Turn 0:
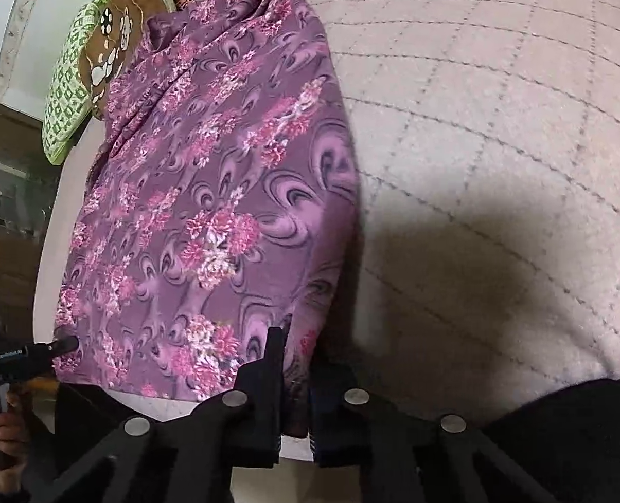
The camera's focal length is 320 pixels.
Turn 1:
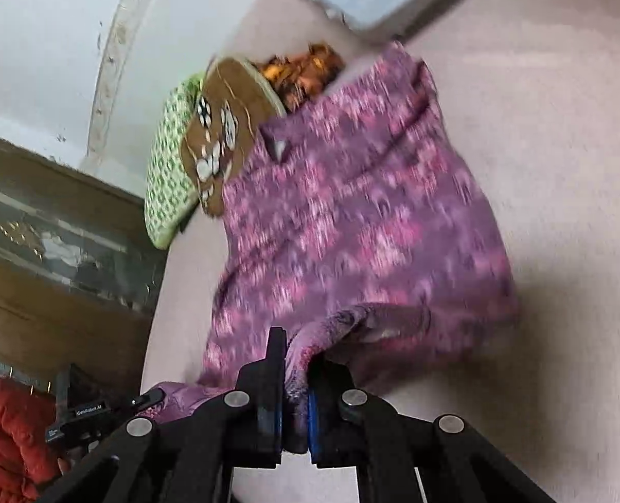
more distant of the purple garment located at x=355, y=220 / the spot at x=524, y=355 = The purple garment located at x=355, y=220
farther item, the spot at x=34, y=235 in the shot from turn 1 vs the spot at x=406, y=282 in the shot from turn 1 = The spot at x=34, y=235 in the shot from turn 1
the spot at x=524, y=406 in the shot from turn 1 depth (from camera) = 135 mm
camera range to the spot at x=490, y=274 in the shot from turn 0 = 101 mm
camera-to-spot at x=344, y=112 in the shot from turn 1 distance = 408 mm
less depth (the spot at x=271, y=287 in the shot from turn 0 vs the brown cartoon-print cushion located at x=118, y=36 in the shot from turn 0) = The spot at x=271, y=287 in the shot from turn 0
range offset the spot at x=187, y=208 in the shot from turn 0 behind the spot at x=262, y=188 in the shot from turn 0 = 51 mm
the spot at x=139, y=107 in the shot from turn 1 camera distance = 1003 mm
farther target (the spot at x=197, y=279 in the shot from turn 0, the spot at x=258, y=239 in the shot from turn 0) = The spot at x=197, y=279 in the shot from turn 0
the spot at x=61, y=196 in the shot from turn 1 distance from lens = 1151 mm
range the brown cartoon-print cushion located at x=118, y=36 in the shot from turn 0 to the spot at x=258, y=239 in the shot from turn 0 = 752 mm
